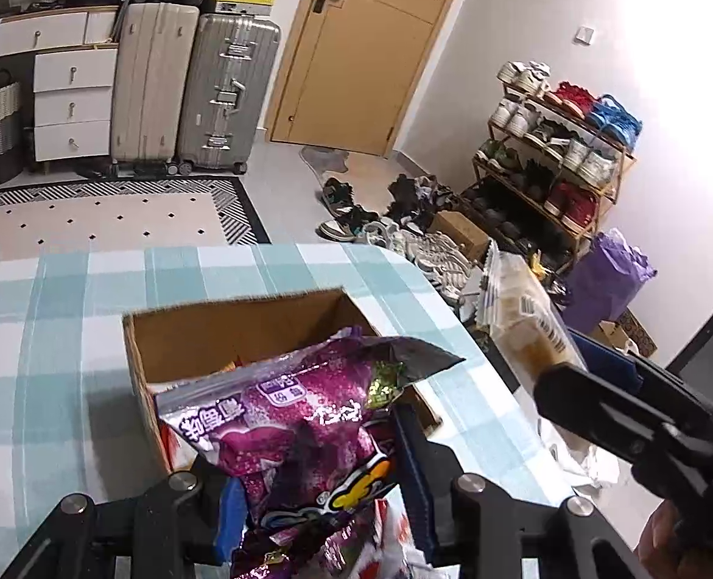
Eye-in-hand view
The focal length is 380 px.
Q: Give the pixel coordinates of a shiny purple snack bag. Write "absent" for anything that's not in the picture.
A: (301, 420)
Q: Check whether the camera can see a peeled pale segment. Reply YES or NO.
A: NO
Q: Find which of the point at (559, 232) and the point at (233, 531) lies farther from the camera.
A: the point at (559, 232)
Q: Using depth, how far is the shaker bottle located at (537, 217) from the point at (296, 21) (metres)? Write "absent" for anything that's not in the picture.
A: absent
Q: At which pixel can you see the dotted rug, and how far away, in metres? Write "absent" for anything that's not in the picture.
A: (33, 225), 1.16 meters
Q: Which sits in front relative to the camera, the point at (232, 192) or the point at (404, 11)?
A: the point at (232, 192)
